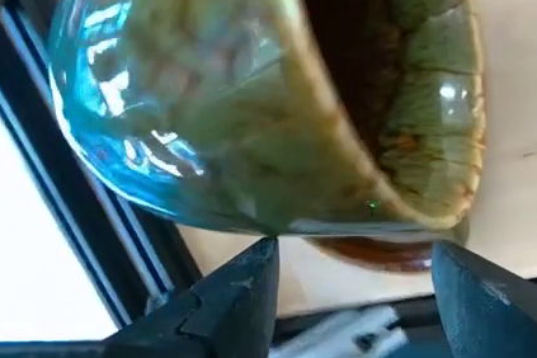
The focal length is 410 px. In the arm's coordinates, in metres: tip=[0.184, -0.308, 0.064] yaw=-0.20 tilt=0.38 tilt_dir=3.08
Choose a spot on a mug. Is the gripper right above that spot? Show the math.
Mug: pixel (267, 79)
Going straight down, the gripper lands at: (409, 177)
Error right in the picture ≈ -0.007 m
Error up in the picture ≈ 0.052 m
Picture right, in the arm's axes = (cos(yaw), sin(yaw)) = (cos(-0.20), sin(-0.20)) = (0.980, -0.199)
Picture up, in the arm's axes = (-sin(yaw), cos(yaw)) = (0.199, 0.980)
Move = error right * picture right + error up * picture up = -0.007 * (0.980, -0.199) + 0.052 * (0.199, 0.980) = (0.003, 0.052) m
Target = tip + move = (0.184, -0.308) + (0.003, 0.052) = (0.187, -0.256) m
Length of the move = sqrt(0.003^2 + 0.052^2) = 0.052 m
Lined up (within 0.02 m)? 0.052 >= 0.02, so no
